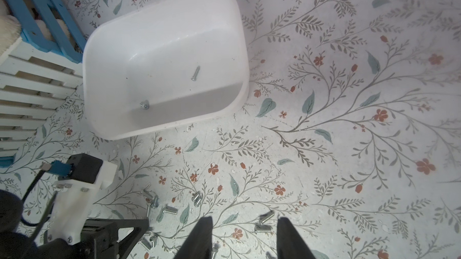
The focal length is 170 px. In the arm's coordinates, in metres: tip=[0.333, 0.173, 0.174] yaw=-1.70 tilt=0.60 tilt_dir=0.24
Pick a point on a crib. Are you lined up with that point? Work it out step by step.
Crib: at (40, 62)
Spot straight below the gripper: (270, 178)
Error right in the image ≈ -0.354 m
Error up in the image ≈ 0.164 m
Image right, in the arm's axes = (cos(yaw), sin(yaw)) = (cos(-1.70), sin(-1.70)) = (-0.129, -0.992)
Image up, in the arm's axes = (-sin(yaw), cos(yaw)) = (0.992, -0.129)
Move = error right × image right + error up × image up = -0.354 × (-0.129, -0.992) + 0.164 × (0.992, -0.129) = (0.208, 0.330) m
New position = tip + move = (0.333, 0.173) + (0.208, 0.330) = (0.541, 0.503) m
Length of the move = √(0.208² + 0.330²) = 0.390 m
Lined up (within 0.02 m)? 0.390 ≥ 0.02, so no
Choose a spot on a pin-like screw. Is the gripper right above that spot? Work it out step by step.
Pin-like screw: at (259, 228)
Spot straight below the gripper: (270, 178)
Error right in the image ≈ -0.015 m
Error up in the image ≈ -0.068 m
Image right, in the arm's axes = (cos(yaw), sin(yaw)) = (cos(-1.70), sin(-1.70)) = (-0.129, -0.992)
Image up, in the arm's axes = (-sin(yaw), cos(yaw)) = (0.992, -0.129)
Move = error right × image right + error up × image up = -0.015 × (-0.129, -0.992) + (-0.068) × (0.992, -0.129) = (-0.066, 0.024) m
New position = tip + move = (0.333, 0.173) + (-0.066, 0.024) = (0.267, 0.197) m
Length of the move = √((-0.066)² + 0.024²) = 0.070 m
Lined up (within 0.02 m)? 0.070 ≥ 0.02, so no
